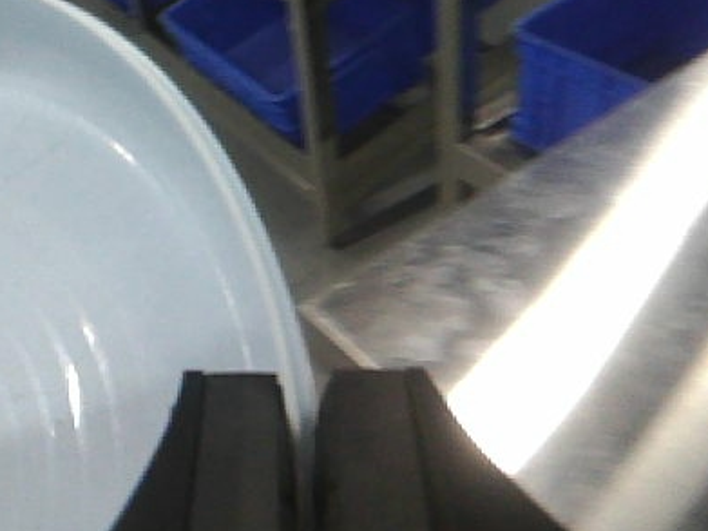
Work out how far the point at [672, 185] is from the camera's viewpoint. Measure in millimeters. Roughly 448 mm.
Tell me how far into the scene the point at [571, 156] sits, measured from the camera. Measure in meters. Roughly 0.466 m.
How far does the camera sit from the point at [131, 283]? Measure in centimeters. Roughly 15.8 cm from the viewpoint.
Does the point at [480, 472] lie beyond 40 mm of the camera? Yes
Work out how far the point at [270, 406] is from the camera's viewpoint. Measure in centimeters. Approximately 10.2 cm.
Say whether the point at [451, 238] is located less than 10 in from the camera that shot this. No
